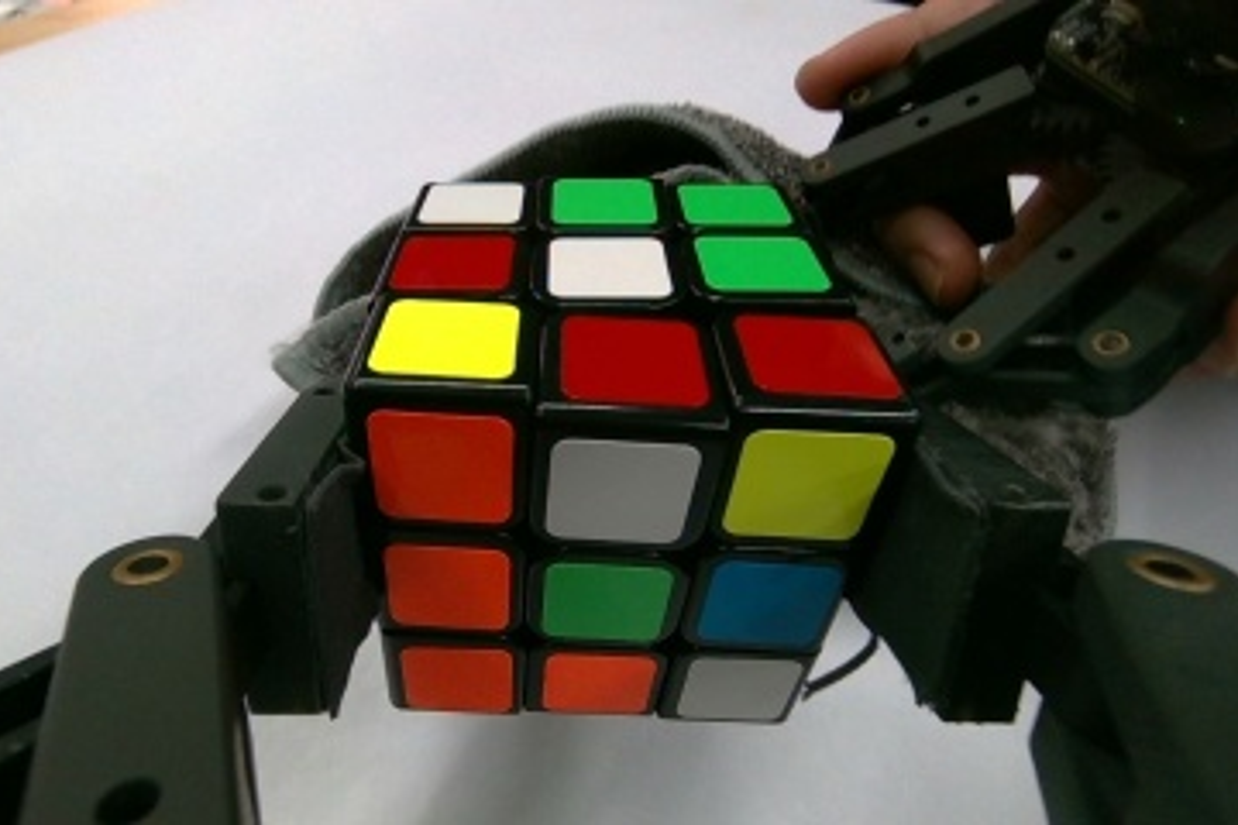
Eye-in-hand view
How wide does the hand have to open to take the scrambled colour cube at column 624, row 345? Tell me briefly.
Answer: It's about 55 millimeters across.
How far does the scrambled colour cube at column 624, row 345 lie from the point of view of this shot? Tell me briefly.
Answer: Roughly 78 millimeters.
